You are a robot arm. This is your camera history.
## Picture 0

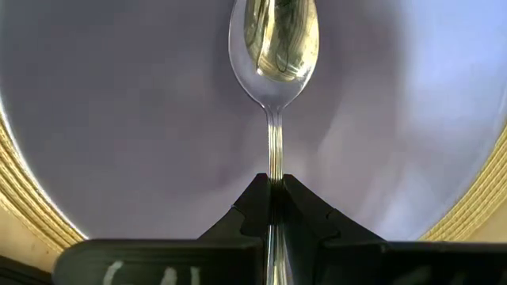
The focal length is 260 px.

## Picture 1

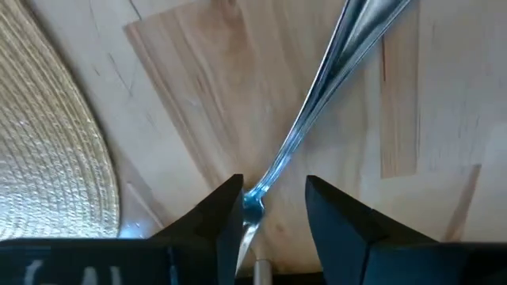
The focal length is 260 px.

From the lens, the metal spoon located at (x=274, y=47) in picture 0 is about 10.4 cm away.
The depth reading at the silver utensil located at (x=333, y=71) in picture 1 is 10.0 cm.
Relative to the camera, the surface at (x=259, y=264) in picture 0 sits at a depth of 3.6 cm.
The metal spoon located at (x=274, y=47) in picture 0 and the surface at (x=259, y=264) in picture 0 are 8.8 cm apart.
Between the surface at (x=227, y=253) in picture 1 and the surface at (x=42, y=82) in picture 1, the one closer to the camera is the surface at (x=227, y=253) in picture 1.
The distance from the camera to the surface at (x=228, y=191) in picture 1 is 8.7 cm.
